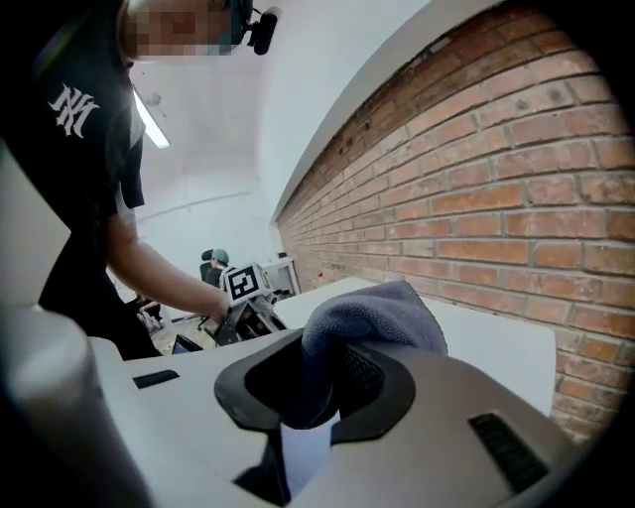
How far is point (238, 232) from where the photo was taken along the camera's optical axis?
246.7cm

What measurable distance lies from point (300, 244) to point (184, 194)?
2.395 m

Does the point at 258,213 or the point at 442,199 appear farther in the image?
the point at 258,213

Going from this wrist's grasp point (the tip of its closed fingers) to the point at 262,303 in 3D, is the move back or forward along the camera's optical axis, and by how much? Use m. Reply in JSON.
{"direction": "forward", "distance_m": 0.161}

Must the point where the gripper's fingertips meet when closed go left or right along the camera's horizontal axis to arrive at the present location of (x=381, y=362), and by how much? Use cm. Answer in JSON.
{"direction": "right", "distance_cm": 3.6}

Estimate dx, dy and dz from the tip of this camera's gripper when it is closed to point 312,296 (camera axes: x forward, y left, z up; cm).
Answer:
(55.1, 2.0, -13.8)

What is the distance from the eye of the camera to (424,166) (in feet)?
1.075

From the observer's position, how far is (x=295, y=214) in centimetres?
152.0

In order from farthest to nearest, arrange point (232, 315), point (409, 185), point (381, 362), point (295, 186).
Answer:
point (295, 186) → point (409, 185) → point (232, 315) → point (381, 362)

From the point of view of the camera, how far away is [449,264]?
1.079ft

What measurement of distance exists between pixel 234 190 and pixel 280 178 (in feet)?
5.835

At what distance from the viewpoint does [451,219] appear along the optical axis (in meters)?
0.302

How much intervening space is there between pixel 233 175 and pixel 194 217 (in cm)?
103.2

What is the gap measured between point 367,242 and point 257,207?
8.140 feet

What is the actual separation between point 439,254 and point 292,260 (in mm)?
1858

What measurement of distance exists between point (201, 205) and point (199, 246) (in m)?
0.716

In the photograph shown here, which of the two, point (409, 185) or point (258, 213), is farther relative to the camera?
point (258, 213)

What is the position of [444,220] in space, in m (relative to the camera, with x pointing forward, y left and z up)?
(0.323, -0.333, 0.088)

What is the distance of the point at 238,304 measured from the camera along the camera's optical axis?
23.2 cm

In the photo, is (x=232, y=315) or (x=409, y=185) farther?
(x=409, y=185)

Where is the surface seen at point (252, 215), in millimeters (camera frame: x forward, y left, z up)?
(2548, 1191, 691)

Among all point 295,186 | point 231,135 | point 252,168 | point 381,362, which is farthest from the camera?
point 252,168

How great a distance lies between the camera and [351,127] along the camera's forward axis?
512 millimetres

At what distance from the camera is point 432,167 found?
1.013ft

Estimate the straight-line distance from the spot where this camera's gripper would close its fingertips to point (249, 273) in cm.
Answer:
19.3

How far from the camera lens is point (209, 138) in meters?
1.833

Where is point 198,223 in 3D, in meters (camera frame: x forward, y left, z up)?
(2.175, 2.069, 0.523)
